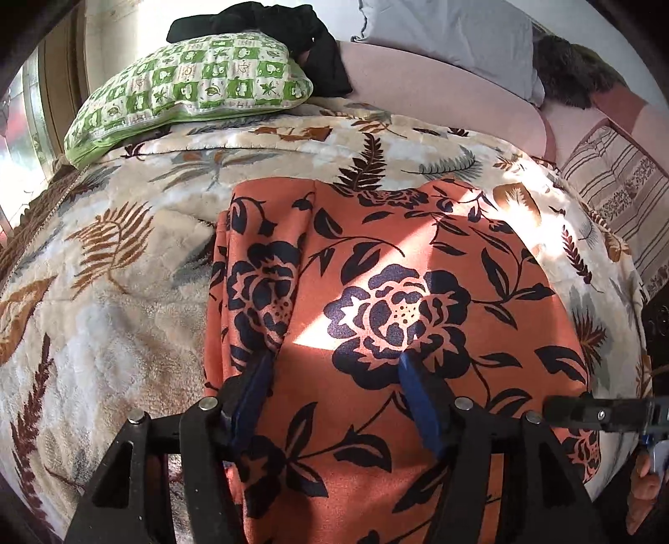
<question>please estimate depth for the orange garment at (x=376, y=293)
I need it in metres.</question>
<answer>0.130 m</answer>
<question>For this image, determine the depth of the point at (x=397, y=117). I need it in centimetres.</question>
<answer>45.8 cm</answer>
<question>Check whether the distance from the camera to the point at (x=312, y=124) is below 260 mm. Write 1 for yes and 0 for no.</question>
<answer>0</answer>
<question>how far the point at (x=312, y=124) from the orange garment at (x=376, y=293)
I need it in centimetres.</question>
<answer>40.4 cm</answer>
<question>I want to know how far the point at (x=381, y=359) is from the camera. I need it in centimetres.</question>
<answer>11.3 cm</answer>
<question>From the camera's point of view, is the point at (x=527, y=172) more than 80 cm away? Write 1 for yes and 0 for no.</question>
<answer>0</answer>
